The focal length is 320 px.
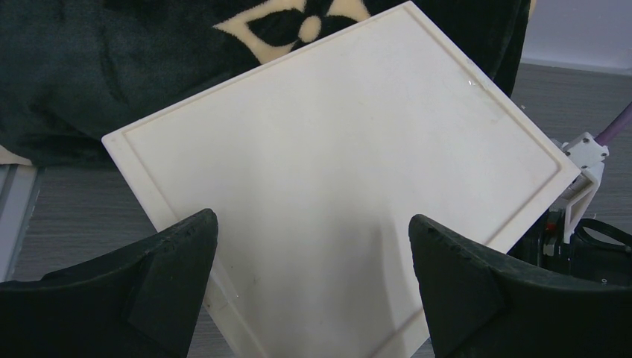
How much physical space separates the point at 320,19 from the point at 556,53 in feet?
1.982

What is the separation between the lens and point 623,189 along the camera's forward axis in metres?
0.531

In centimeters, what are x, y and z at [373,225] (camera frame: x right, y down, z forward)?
(3.1, 2.4, 17.2)

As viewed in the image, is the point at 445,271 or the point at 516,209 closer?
the point at 445,271

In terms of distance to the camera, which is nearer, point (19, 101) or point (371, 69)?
point (371, 69)

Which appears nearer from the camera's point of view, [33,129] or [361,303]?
[361,303]

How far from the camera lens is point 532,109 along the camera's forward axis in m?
0.571

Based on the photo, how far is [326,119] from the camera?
194 mm

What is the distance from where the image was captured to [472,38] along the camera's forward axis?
0.319 metres

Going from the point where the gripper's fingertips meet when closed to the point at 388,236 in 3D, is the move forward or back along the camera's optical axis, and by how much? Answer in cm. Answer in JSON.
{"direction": "forward", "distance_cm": 2.2}

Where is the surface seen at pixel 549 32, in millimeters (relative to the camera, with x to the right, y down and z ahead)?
(438, -278, 596)

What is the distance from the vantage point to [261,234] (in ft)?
0.531

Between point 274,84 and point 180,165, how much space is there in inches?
2.97

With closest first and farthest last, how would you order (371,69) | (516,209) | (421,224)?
(421,224)
(516,209)
(371,69)

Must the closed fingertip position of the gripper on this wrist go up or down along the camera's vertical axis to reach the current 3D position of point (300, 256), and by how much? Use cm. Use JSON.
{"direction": "down", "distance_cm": 1.9}

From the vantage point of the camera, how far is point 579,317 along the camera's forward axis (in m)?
0.053

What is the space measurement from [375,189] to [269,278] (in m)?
0.075

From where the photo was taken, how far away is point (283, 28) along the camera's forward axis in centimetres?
28.2

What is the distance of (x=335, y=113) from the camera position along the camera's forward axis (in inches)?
7.73

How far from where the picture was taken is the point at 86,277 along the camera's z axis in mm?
71

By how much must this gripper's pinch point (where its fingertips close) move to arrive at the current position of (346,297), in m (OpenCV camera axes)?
(0.018, 0.039, 0.007)

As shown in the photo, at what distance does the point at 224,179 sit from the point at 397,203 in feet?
0.312

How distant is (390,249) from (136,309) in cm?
12.2

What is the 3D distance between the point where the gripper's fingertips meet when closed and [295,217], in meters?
0.020

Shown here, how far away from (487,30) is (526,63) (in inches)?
15.46

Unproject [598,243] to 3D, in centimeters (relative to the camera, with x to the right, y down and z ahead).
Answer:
(21.5, 4.7, 24.2)

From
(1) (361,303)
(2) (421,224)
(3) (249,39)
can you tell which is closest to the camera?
(2) (421,224)
